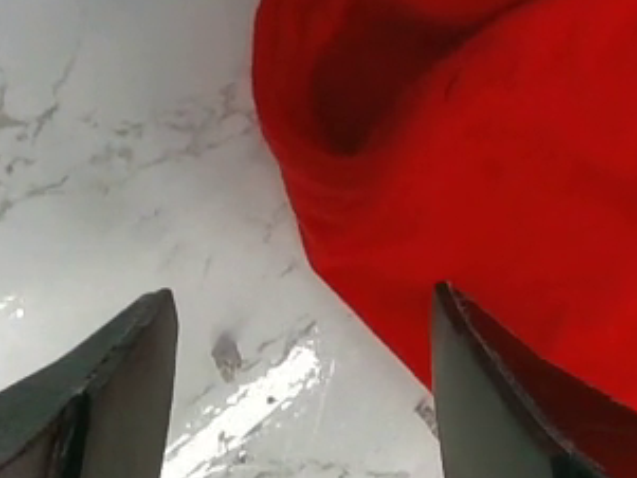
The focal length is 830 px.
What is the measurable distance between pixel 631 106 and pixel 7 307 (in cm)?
14.3

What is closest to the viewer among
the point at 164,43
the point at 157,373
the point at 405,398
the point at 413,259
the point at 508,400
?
the point at 508,400

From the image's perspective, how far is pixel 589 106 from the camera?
0.608 ft

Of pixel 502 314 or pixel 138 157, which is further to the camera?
pixel 502 314

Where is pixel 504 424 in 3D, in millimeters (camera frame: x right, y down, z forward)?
(21, 21, 94)

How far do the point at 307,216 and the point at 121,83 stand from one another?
4.5 cm

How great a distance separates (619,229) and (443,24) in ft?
0.244

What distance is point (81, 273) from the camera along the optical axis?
16.2cm

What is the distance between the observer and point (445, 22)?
0.166m

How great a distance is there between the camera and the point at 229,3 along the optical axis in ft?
0.504

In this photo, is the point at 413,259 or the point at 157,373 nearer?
the point at 157,373

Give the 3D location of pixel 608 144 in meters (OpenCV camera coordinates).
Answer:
(0.067, -0.022, 0.192)

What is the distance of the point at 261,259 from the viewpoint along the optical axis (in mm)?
177

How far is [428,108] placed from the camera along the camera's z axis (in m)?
0.164

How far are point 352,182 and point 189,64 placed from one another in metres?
0.039

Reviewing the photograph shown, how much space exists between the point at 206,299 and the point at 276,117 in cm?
4.4

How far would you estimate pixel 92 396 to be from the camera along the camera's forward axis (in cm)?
9.6

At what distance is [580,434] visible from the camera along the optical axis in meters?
0.085

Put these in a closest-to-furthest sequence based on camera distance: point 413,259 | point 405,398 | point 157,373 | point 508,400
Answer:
point 508,400 < point 157,373 < point 413,259 < point 405,398

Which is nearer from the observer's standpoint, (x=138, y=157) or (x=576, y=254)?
(x=138, y=157)

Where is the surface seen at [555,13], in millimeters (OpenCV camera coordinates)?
(49, -46, 169)

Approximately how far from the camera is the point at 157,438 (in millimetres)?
132
